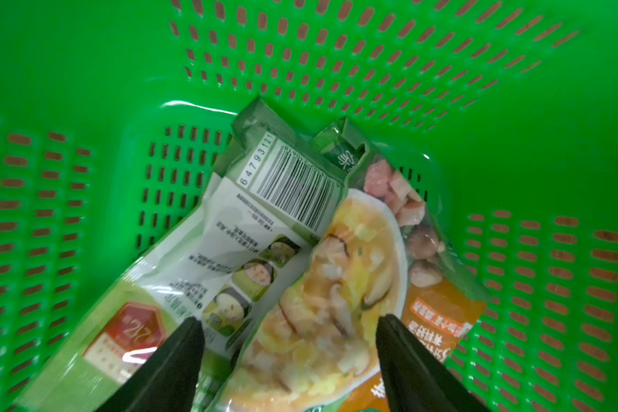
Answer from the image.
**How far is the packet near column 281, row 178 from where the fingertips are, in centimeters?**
6.0 cm

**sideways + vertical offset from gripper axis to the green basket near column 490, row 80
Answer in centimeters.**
Right 8.2 cm, then up 8.3 cm

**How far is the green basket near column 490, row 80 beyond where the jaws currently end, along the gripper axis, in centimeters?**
4.9 cm

